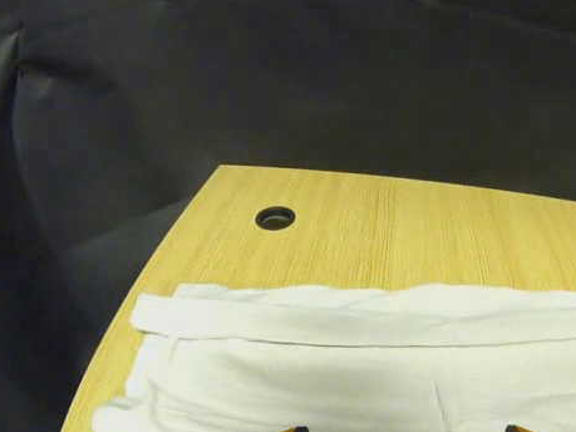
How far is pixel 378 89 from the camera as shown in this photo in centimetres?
53.5

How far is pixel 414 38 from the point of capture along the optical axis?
461mm

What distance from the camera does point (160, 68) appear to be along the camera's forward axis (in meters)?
0.56

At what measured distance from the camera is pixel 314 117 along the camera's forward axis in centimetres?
58.9

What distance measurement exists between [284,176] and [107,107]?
1.093ft

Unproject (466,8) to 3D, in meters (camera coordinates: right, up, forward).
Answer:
(0.191, 0.301, 0.401)

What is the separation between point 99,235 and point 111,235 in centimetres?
2.2

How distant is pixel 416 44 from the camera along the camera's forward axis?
1.532 feet

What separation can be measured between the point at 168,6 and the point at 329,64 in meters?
0.26

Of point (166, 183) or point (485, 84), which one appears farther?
point (166, 183)

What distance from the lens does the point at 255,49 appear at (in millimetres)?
528

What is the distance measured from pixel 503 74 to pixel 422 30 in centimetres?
12.8

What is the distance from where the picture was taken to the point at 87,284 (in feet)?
2.13

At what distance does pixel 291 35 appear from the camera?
1.654 ft

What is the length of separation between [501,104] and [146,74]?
20.55 inches

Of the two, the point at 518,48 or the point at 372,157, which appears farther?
the point at 372,157

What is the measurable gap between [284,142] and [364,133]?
0.13 meters

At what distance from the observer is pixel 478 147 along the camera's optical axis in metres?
0.55

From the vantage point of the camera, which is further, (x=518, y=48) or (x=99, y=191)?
(x=99, y=191)

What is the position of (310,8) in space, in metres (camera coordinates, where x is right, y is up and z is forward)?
(0.007, 0.310, 0.468)

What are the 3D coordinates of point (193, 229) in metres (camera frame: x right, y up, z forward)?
(-0.140, -0.019, 0.583)
